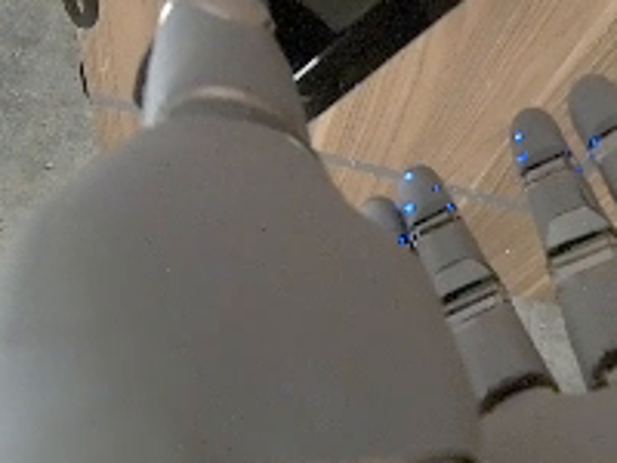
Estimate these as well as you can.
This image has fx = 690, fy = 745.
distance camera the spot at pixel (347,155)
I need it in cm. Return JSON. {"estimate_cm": 72.5}
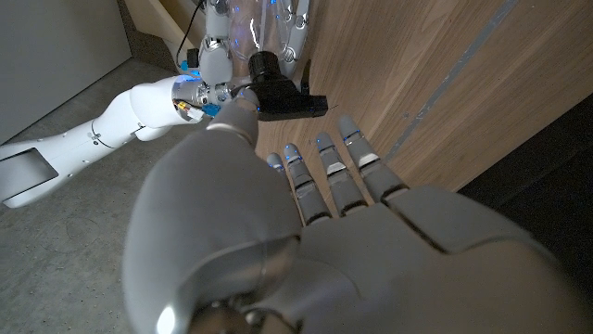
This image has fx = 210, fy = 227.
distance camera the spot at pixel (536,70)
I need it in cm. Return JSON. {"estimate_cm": 38.5}
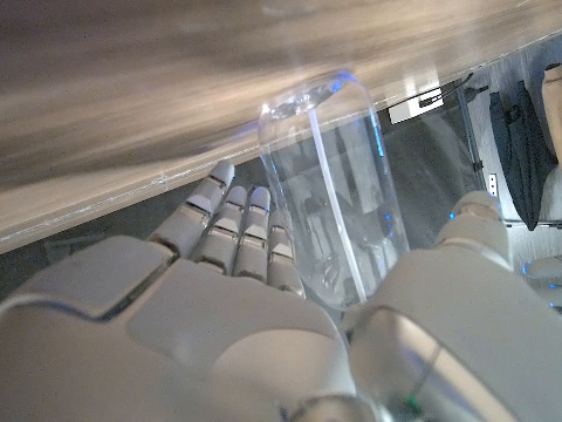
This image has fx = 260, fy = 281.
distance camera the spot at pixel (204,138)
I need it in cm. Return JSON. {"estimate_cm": 16.0}
